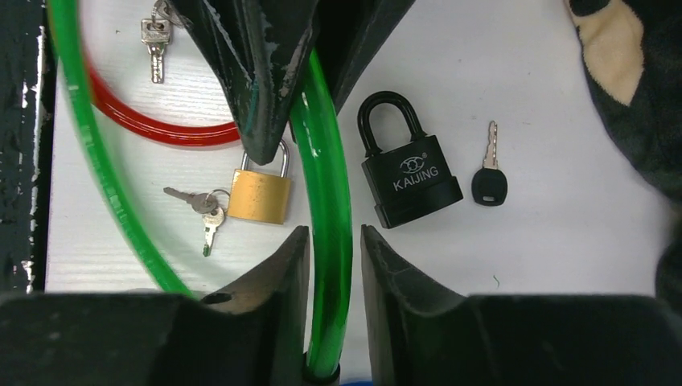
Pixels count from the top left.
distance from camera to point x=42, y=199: 21 centimetres
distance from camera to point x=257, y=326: 5 centimetres
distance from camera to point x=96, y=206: 22 centimetres
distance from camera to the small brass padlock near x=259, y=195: 22 centimetres
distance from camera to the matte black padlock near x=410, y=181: 22 centimetres
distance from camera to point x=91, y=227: 22 centimetres
